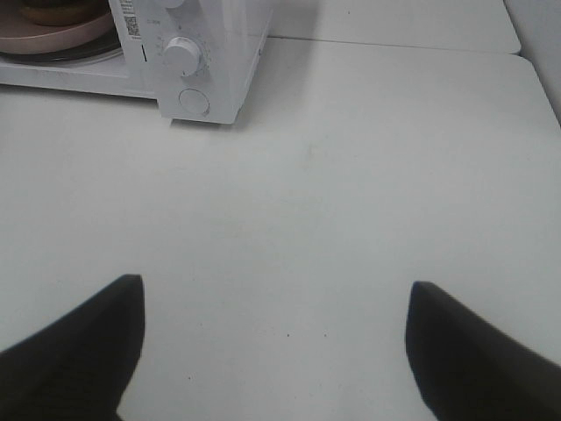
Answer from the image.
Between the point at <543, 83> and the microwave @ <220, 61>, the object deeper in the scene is the point at <543, 83>.
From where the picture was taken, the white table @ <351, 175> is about 48.9 cm away.
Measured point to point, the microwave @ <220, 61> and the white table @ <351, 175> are 18.8 cm apart.
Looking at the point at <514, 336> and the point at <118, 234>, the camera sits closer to the point at <514, 336>.
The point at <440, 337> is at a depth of 10.2 cm.
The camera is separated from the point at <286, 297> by 39.0 cm.
